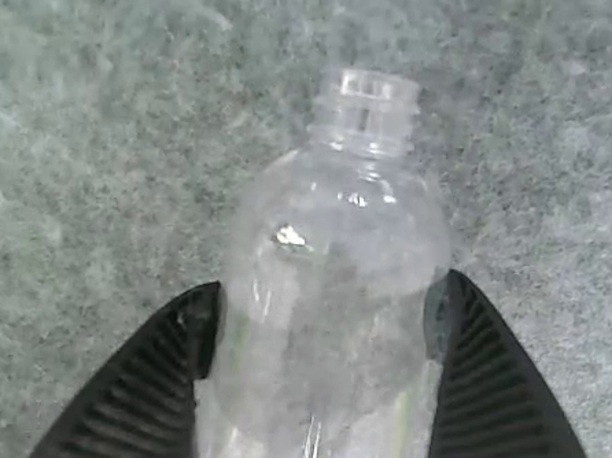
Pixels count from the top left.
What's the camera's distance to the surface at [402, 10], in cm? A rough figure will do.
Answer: 15 cm
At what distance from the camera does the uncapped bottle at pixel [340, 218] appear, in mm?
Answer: 143 mm
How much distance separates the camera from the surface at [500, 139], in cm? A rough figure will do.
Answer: 16 cm
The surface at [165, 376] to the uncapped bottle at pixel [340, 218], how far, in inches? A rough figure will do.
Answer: 2 in
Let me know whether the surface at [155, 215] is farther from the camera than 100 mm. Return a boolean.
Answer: true
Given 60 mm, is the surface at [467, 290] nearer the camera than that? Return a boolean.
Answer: false
